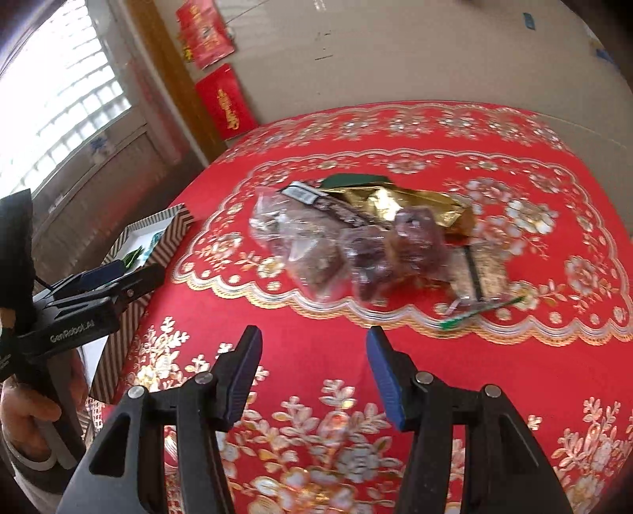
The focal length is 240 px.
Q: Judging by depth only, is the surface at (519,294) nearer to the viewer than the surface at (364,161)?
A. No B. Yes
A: B
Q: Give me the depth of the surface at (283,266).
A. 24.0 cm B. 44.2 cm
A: A
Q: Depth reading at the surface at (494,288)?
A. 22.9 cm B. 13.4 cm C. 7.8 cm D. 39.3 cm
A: B
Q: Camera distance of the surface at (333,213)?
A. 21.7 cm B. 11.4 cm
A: A
